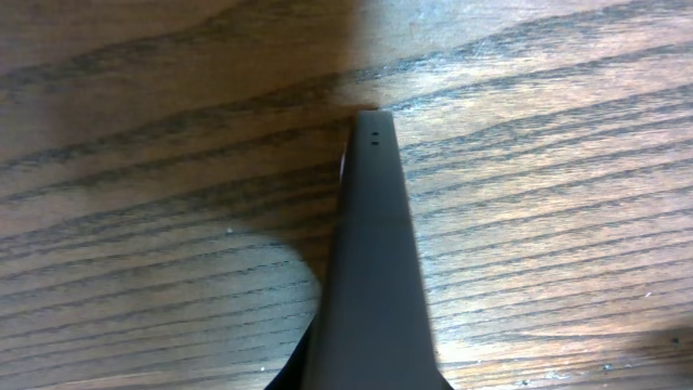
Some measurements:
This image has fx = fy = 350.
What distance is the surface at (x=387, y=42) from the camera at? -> That's 7.0 centimetres.
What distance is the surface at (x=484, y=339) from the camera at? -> That's 12.4 centimetres.
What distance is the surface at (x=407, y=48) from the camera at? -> That's 7.1 centimetres.
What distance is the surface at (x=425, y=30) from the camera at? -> That's 6.9 centimetres.
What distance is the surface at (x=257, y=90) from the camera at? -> That's 7.2 centimetres.
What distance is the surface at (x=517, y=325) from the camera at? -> That's 12.2 centimetres.
